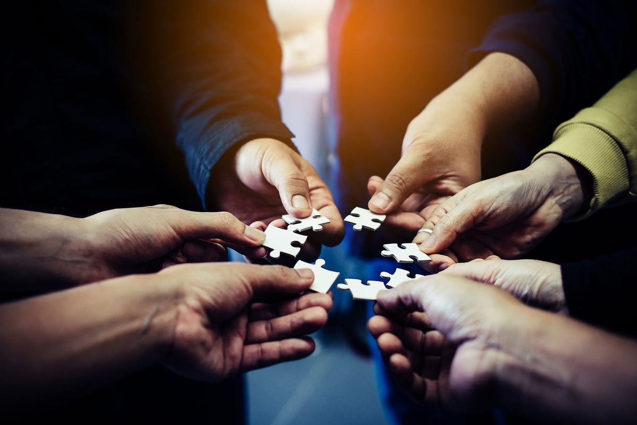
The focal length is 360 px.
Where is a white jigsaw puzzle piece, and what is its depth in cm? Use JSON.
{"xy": [404, 252], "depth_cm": 31.9}
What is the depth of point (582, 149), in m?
0.34
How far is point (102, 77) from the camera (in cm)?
34.4
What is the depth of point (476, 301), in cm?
22.2
